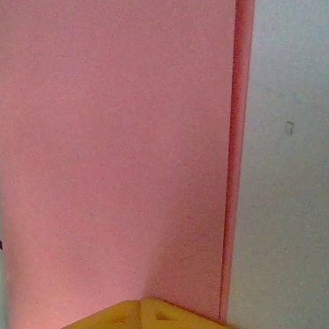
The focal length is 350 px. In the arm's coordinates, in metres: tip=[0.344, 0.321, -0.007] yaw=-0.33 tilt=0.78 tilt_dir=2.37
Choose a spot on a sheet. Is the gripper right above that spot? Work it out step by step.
Sheet: pixel (116, 152)
Spot straight below the gripper: (141, 318)
Error right in the image ≈ -0.001 m
Error up in the image ≈ 0.045 m
Image right, in the arm's axes = (cos(yaw), sin(yaw)) = (cos(-0.33), sin(-0.33)) = (0.946, -0.324)
Image up, in the arm's axes = (-sin(yaw), cos(yaw)) = (0.324, 0.946)
Move = error right * image right + error up * image up = -0.001 * (0.946, -0.324) + 0.045 * (0.324, 0.946) = (0.014, 0.043) m
Goal = tip + move = (0.344, 0.321) + (0.014, 0.043) = (0.358, 0.364) m
Distance to move = sqrt(0.014^2 + 0.043^2) = 0.045 m
Lined up (within 0.02 m)? 0.045 >= 0.02, so no
